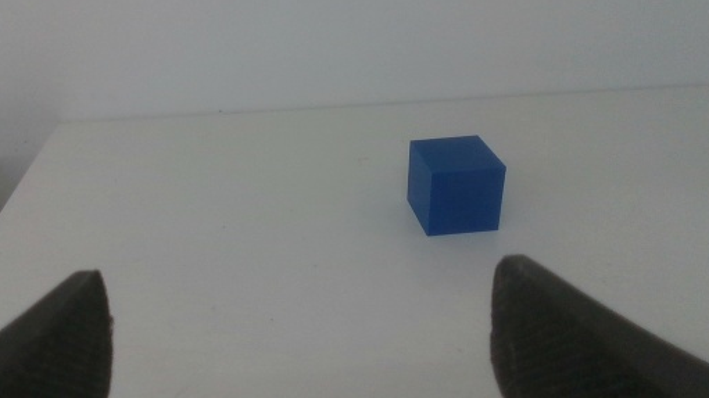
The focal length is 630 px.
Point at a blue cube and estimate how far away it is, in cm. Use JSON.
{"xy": [457, 169], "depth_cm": 42.1}
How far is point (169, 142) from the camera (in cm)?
59.5
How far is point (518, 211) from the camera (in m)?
0.462
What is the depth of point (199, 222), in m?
0.467
